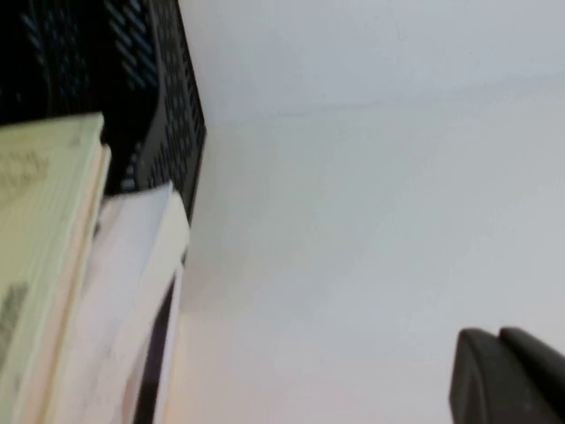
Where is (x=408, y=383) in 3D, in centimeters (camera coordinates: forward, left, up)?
(30.4, -7.2, -9.0)

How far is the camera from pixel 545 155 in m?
0.46

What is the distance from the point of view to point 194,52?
0.53 metres

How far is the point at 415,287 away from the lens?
1.182ft

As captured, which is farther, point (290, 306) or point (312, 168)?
point (312, 168)

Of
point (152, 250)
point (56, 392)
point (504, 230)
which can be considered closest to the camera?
point (56, 392)

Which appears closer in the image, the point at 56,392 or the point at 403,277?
the point at 56,392

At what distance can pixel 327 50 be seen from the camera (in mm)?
530

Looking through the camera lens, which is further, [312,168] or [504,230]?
[312,168]

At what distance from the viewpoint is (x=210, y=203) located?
1.530 feet

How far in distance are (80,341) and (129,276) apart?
3.1cm

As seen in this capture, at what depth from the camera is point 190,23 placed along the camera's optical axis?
0.51 meters

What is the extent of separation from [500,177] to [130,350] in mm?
353

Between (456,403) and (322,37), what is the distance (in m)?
0.46

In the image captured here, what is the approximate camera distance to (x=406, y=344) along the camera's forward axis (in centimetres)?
32.5

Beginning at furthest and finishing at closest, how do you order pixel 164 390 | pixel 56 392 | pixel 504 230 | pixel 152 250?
pixel 504 230 > pixel 164 390 > pixel 152 250 > pixel 56 392

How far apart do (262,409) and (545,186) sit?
11.28 inches

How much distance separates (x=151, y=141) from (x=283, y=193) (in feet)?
0.46

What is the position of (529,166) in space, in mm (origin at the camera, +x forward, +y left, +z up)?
(452, -208, 48)

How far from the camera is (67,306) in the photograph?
201 millimetres

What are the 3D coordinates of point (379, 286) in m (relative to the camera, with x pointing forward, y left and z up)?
(0.365, -0.067, -0.043)

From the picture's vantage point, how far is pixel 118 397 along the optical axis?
0.19m

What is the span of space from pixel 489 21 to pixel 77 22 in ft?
1.28
